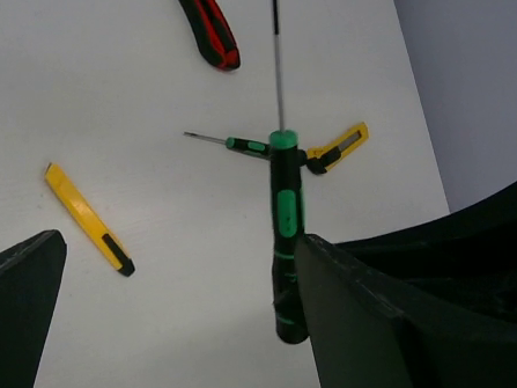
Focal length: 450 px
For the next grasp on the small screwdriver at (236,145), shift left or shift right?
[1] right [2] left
1
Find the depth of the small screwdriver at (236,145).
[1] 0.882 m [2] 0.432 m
2
